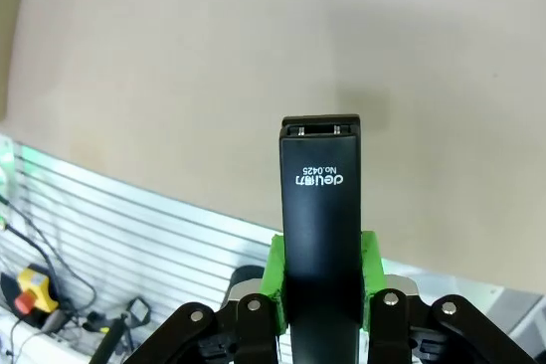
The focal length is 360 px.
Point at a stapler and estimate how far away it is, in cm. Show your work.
Location: (321, 212)
Endpoints: (284, 251), (360, 249)
Apparent size = √((360 − 284)² + (251 − 249)²) = 76 px
True size ≈ 2.6 cm
Distance from the camera = focal length × true size / apparent size = 360 × 2.6 / 76 = 12.3 cm
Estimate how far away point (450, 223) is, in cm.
28.8
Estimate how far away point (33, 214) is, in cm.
54.1
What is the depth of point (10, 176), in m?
0.497
